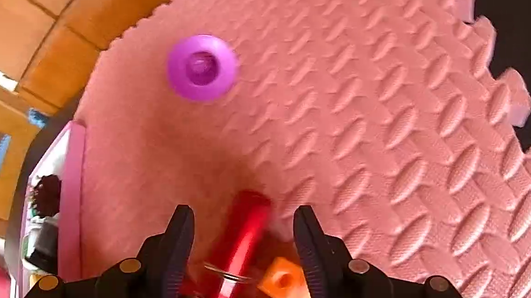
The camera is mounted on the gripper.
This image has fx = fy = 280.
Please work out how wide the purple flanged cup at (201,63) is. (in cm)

I'd estimate 5.8 cm.

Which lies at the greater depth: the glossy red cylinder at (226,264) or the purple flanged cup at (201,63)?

The purple flanged cup, by depth.

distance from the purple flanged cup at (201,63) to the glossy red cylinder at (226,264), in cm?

Around 16.0 cm.

